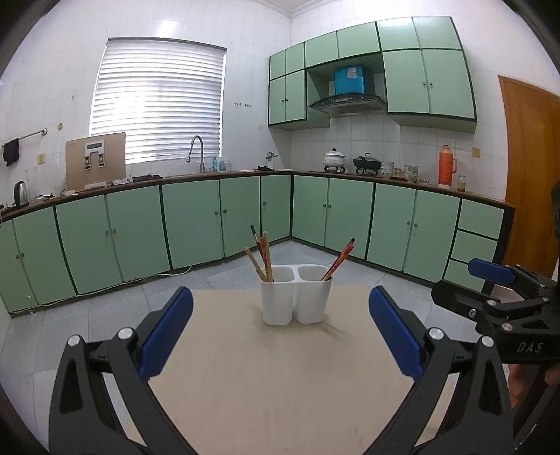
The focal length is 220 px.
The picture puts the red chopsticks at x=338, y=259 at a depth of 39 centimeters.
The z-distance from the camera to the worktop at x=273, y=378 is 31 centimeters.
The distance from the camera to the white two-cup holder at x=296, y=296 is 44 centimeters.
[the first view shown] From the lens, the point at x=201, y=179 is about 157 centimeters away.
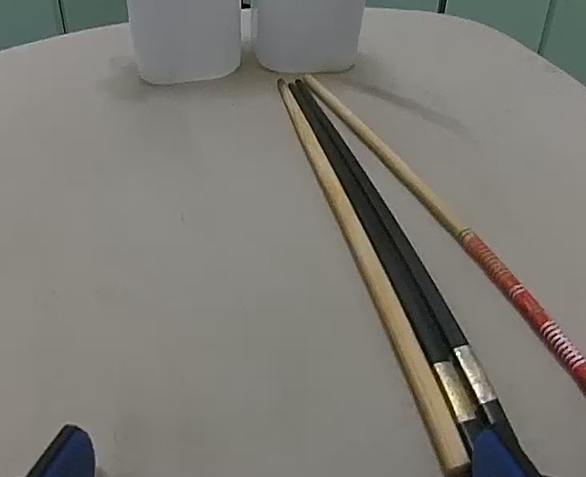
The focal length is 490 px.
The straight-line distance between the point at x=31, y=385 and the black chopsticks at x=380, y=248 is 13 centimeters.
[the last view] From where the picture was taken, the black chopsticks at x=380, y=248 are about 17 centimeters away.
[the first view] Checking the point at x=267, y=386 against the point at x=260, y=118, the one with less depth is the point at x=267, y=386.
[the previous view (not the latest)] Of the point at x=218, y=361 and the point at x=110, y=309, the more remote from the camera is the point at x=110, y=309.
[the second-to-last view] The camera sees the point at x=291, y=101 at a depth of 217 centimeters.
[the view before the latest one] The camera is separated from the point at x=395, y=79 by 128 centimeters.
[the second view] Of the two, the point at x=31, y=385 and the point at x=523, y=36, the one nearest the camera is the point at x=31, y=385.
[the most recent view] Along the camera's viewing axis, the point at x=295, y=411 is 13 centimeters out.
